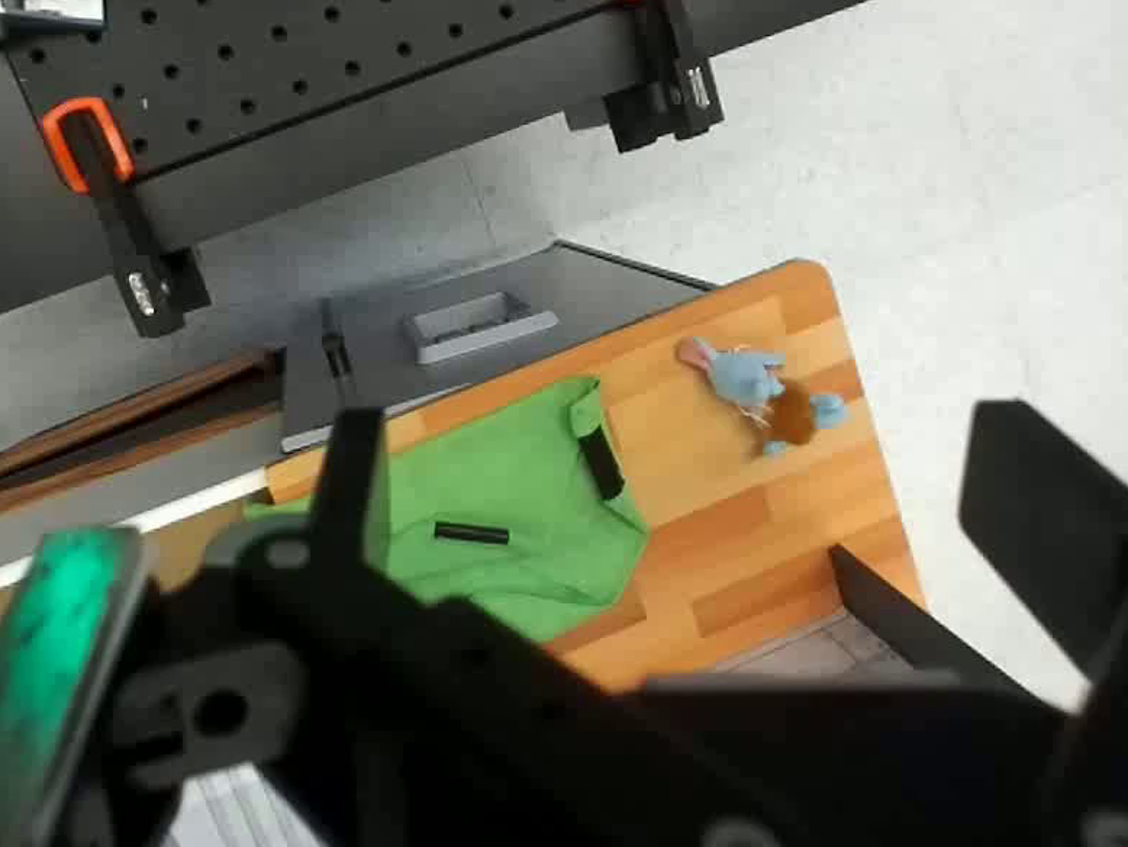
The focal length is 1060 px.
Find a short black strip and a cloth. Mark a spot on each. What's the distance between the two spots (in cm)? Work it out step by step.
Short black strip: at (595, 443), depth ≈ 66.6 cm
Cloth: at (498, 474), depth ≈ 68.5 cm
Gap in the image plane ≈ 6.5 cm
Depth gap = 68.5 - 66.6 = 1.9 cm
Straight-line distance = √(gap in the image plane² + depth gap²) = √(6.5² + 1.9²) = 6.8 cm
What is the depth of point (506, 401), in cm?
69.8
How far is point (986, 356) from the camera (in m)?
1.37
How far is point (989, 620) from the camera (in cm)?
141.7
